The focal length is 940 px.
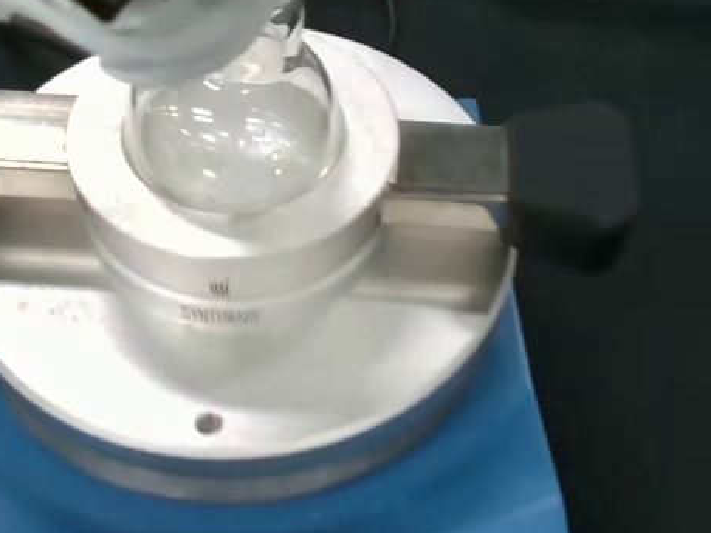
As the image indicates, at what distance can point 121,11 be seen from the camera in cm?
15.4

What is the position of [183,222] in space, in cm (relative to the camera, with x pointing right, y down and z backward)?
(-3.8, -1.0, -21.3)

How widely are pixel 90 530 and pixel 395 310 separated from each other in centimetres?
9.2

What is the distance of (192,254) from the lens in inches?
8.21

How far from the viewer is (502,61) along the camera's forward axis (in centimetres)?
41.8

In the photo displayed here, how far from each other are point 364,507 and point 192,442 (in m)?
0.05

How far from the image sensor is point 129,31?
6.20 inches

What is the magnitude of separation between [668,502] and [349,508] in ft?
0.40

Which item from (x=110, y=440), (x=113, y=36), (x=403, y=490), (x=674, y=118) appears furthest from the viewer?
(x=674, y=118)

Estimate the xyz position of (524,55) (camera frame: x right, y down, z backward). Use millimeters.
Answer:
(74, -93, -421)

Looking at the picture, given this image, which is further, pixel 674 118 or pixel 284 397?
pixel 674 118

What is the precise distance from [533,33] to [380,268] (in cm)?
23.1

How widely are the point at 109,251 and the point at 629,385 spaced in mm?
189

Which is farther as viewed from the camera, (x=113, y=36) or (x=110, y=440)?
(x=110, y=440)

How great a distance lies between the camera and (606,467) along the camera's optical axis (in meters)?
0.31

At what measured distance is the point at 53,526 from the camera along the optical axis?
0.23 meters

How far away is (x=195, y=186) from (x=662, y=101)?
265mm

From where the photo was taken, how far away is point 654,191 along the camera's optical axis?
0.38m

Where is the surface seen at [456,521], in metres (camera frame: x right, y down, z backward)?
(0.025, 0.065, -0.237)

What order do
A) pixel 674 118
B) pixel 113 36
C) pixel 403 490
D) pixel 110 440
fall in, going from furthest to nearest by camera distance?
pixel 674 118, pixel 403 490, pixel 110 440, pixel 113 36

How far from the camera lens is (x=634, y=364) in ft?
1.08

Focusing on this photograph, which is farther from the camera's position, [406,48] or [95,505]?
[406,48]

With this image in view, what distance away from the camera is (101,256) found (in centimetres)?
23.0
